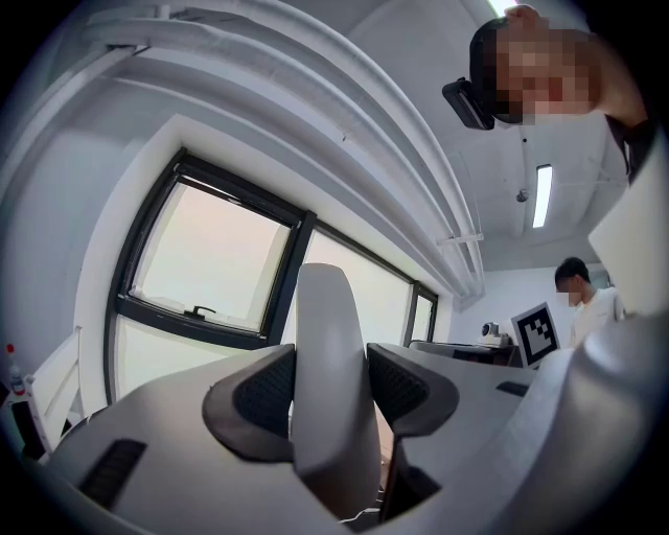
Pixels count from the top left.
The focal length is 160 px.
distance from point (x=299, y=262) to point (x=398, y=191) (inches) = 31.0
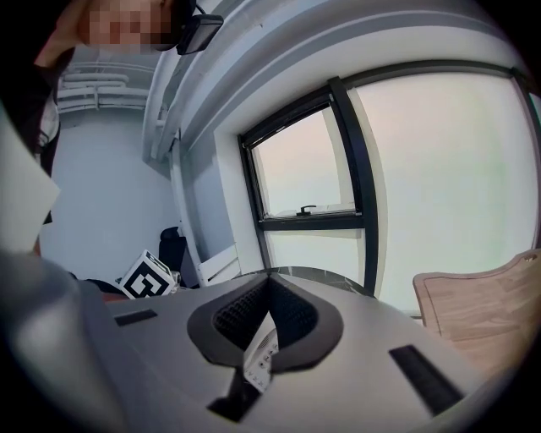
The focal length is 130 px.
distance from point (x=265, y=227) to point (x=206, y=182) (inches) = 28.3
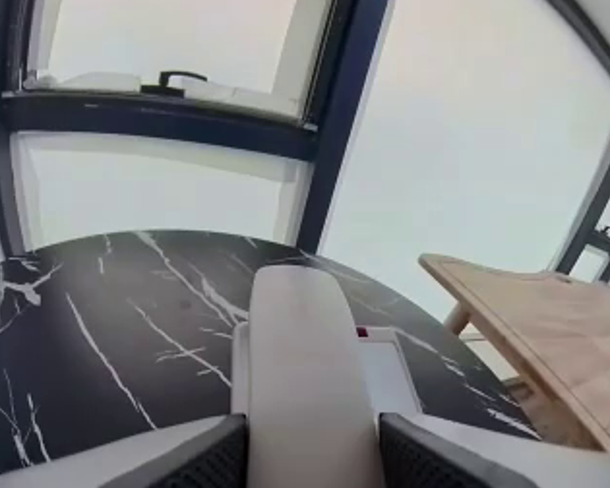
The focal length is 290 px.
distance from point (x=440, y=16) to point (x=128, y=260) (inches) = 41.9
